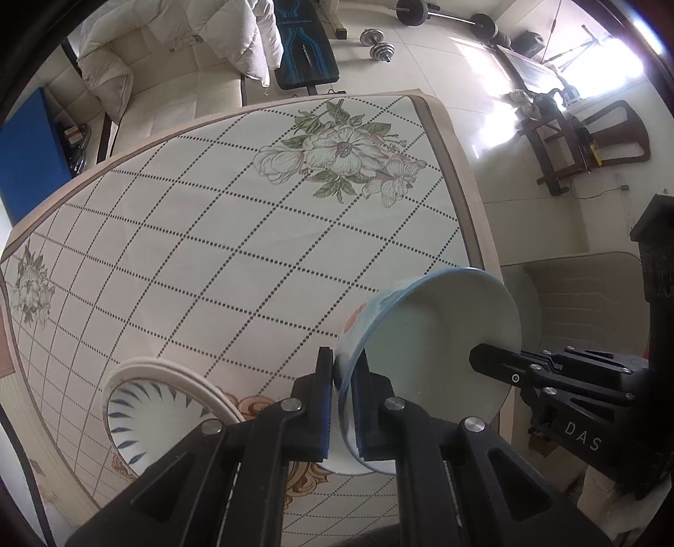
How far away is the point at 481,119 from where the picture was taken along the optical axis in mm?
1150

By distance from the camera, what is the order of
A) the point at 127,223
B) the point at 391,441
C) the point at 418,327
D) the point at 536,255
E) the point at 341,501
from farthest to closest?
the point at 536,255
the point at 341,501
the point at 127,223
the point at 418,327
the point at 391,441

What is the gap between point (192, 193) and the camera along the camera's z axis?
0.24 metres

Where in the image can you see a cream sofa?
[168,63]

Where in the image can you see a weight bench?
(303, 55)

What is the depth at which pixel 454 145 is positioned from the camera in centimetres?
29.3

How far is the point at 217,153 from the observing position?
24.1 centimetres

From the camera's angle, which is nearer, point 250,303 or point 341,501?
point 250,303

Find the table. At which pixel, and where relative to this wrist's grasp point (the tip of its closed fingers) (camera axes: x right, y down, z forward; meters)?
[252,252], offset (-0.088, -0.069, 0.122)

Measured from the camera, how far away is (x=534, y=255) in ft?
3.93

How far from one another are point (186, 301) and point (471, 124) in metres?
1.60

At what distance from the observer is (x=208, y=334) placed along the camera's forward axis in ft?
0.80

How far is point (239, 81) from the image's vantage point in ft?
1.69

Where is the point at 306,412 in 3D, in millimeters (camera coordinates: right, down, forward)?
(-11, 42, 79)

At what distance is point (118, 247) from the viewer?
0.721 ft

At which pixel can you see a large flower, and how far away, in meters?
(337, 155), 0.265 meters

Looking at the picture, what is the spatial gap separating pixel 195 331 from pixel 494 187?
1476mm

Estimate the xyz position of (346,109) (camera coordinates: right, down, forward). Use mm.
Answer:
(9, -218, 264)

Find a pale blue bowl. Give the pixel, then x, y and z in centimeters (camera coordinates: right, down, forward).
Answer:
(429, 349), at (6.1, 4.3, 16.4)

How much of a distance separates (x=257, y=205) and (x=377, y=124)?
0.585ft

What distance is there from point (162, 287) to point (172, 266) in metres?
0.03
